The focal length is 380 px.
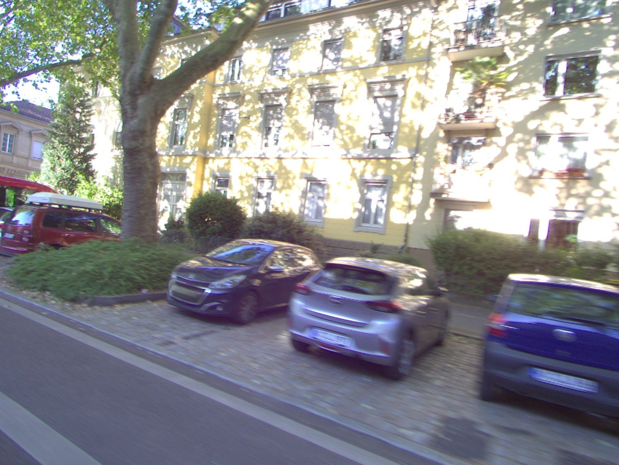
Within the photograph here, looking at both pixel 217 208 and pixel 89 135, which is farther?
pixel 89 135

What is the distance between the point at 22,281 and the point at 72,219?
131 inches

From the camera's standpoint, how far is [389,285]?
495 cm

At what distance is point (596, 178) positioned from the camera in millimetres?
13622

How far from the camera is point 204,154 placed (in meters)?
22.7

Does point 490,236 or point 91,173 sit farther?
point 91,173

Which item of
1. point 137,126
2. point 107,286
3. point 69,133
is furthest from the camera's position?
point 69,133

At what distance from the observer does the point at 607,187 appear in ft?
44.1

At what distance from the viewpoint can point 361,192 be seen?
58.7 feet

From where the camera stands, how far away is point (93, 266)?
751cm

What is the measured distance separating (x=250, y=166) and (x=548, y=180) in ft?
45.8

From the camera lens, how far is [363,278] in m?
5.12

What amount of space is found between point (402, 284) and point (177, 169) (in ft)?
67.4

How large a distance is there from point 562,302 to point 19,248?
10.0m

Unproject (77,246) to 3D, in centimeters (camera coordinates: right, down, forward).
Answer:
(-546, 32, 890)

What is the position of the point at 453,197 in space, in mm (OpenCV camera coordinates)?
(5617, -1324, 15012)

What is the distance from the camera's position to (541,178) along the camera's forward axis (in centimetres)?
1441

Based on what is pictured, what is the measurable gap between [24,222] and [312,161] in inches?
495

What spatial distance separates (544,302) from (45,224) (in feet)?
36.9

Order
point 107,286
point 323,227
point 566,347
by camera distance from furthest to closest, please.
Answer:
1. point 323,227
2. point 107,286
3. point 566,347

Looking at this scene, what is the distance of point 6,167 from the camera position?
1546 inches

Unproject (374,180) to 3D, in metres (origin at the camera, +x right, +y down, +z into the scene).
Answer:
(2.97, -2.28, 17.54)

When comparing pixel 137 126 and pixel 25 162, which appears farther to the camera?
pixel 25 162
